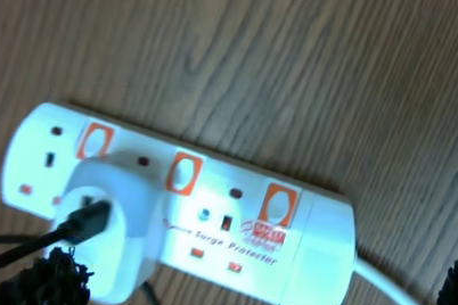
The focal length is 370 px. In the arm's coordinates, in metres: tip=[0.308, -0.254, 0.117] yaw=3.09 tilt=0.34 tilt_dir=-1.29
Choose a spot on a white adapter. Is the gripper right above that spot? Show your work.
White adapter: pixel (244, 227)
Where the gripper would land: (295, 184)
Error right in the image: about -0.027 m
Error up in the image: about -0.023 m
Image right, in the arm's axes = (cos(yaw), sin(yaw)) = (cos(3.09), sin(3.09)) = (-0.999, 0.052)
Image up, in the arm's axes = (-sin(yaw), cos(yaw)) = (-0.052, -0.999)
Move = error right * image right + error up * image up = -0.027 * (-0.999, 0.052) + (-0.023) * (-0.052, -0.999) = (0.028, 0.022) m
Target = tip + move = (0.308, -0.254) + (0.028, 0.022) = (0.336, -0.232) m
Distance to move = sqrt(0.028^2 + 0.022^2) = 0.036 m
Lined up (within 0.02 m)? 0.036 >= 0.02, so no
